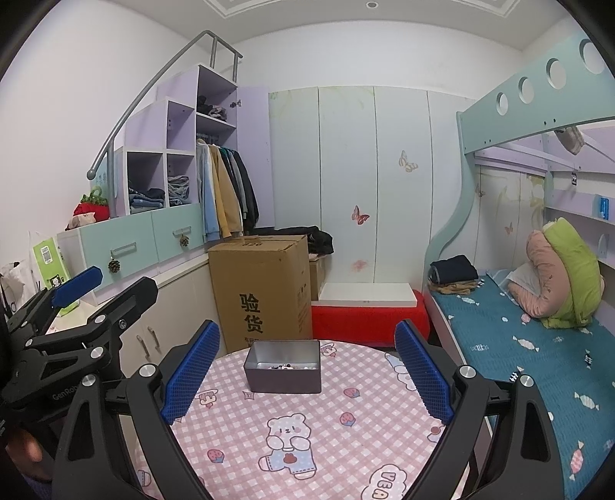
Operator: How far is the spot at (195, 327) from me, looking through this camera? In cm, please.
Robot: 104.4
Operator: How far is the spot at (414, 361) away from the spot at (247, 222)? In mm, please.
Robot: 1578
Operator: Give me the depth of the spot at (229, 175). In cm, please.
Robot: 136.9
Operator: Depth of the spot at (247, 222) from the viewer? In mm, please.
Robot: 1570
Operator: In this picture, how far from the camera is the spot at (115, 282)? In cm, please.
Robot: 69.8
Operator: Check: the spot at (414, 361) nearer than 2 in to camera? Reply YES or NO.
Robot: NO
